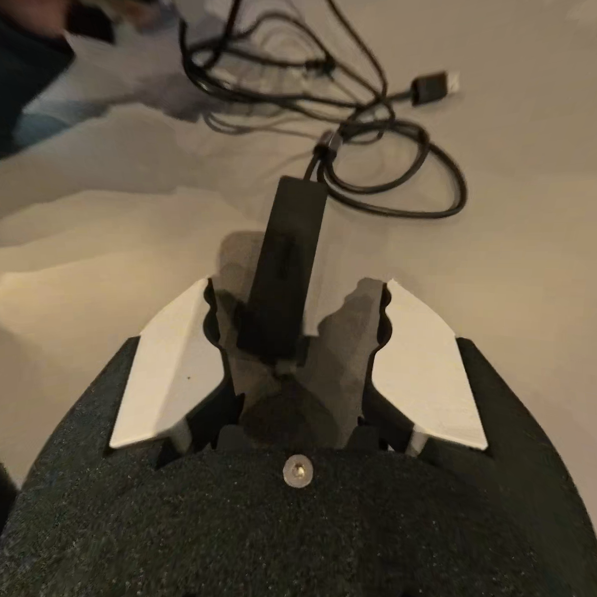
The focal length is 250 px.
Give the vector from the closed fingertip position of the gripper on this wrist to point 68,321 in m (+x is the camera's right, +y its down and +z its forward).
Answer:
(-0.126, 0.023, -0.005)

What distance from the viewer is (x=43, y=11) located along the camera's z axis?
0.392 ft

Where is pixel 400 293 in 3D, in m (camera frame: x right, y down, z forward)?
(0.045, -0.002, 0.110)

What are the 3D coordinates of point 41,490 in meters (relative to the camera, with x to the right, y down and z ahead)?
(-0.050, 0.037, 0.049)

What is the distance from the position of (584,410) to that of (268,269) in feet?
0.631

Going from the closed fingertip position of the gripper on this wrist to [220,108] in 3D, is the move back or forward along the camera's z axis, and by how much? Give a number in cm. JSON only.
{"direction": "forward", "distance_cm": 3.5}

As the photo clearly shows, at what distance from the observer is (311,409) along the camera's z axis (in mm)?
133

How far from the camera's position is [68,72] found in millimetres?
179

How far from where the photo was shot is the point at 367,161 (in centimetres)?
17.3

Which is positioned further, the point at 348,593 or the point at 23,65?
the point at 23,65

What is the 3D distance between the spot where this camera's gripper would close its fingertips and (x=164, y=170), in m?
0.116

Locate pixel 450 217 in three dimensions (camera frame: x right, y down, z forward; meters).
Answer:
(0.101, -0.054, 0.165)

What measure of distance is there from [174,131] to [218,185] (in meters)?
0.054

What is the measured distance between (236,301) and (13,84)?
168 millimetres

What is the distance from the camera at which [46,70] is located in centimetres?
13.9

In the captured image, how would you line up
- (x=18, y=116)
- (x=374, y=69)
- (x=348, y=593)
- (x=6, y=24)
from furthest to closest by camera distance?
1. (x=374, y=69)
2. (x=18, y=116)
3. (x=6, y=24)
4. (x=348, y=593)

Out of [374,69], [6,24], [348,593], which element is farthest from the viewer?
[374,69]

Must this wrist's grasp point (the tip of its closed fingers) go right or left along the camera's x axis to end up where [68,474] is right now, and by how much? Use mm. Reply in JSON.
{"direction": "left", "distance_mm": 47}

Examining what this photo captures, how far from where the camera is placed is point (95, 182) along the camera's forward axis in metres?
0.159

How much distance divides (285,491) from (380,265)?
13.4cm

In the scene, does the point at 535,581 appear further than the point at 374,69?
No

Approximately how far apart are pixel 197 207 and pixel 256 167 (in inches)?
1.88

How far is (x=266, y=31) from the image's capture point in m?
0.198

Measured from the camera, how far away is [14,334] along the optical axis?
134mm

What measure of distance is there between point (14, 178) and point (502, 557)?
0.266m

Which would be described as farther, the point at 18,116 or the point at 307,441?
the point at 18,116

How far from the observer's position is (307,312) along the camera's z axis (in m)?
0.146
